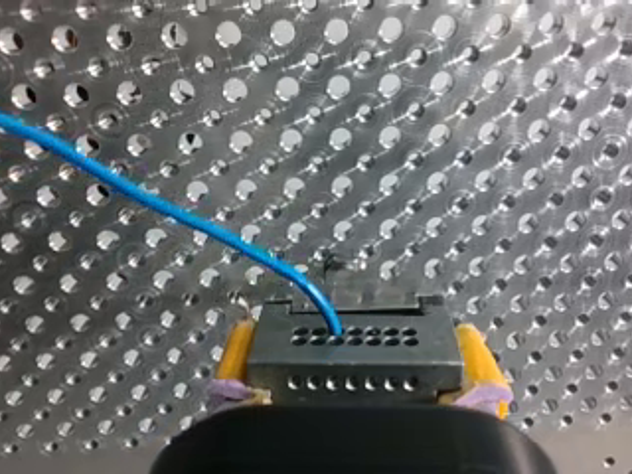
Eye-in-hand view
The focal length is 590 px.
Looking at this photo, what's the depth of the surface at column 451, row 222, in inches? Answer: I'd estimate 9.9 inches.
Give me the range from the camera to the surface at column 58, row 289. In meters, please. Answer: Approximately 0.268 meters.
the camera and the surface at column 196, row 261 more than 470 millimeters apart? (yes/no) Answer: No.
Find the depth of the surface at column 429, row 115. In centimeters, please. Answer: It's 23.5 centimeters away.
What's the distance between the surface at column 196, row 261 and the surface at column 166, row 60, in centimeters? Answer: Looks like 8.4 centimeters.
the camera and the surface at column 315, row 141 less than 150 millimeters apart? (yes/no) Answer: No.
